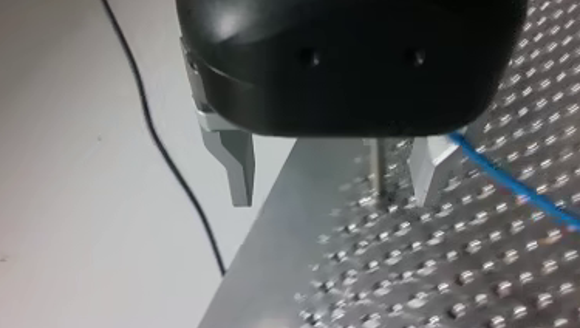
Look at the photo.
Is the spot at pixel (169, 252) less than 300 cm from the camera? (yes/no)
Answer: Yes.
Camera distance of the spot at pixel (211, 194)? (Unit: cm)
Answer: 116.5 cm.
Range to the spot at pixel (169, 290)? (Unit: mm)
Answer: 1053 mm.
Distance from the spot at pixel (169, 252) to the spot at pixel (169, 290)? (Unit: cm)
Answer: 9.3 cm.
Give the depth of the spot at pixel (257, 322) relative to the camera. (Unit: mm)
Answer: 267 mm.
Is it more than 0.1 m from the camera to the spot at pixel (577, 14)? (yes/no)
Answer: Yes.
